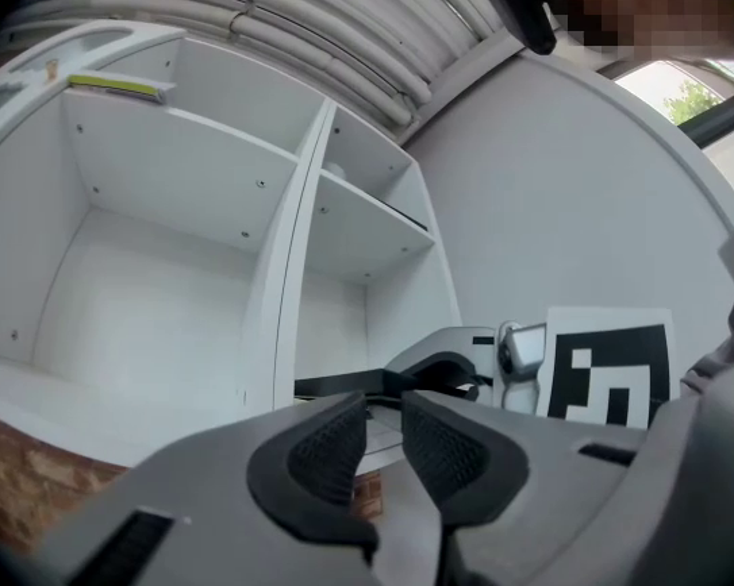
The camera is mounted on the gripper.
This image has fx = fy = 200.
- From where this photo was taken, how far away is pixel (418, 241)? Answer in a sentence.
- Pixel (418, 241) has a depth from the camera of 38.4 centimeters.
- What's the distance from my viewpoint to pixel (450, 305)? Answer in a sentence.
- The distance from the camera to pixel (450, 305) comes out to 33.6 centimeters.
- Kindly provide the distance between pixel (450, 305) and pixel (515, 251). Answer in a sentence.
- In the real scene, pixel (450, 305) and pixel (515, 251) are separated by 41.4 centimeters, point to point.
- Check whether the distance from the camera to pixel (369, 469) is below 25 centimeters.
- yep
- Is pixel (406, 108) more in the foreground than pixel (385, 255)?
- nope
